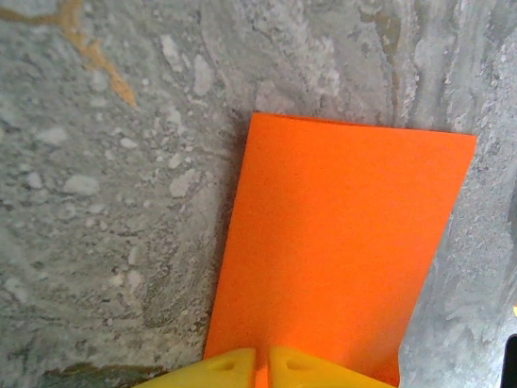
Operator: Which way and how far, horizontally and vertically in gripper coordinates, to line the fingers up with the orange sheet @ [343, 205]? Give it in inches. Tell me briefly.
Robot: Go 0.8 inches to the right and 1.5 inches up.
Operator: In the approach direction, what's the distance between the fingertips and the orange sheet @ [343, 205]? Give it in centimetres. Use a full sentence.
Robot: The remaining forward travel before the fingers are even with the orange sheet @ [343, 205] is 1.4 centimetres.
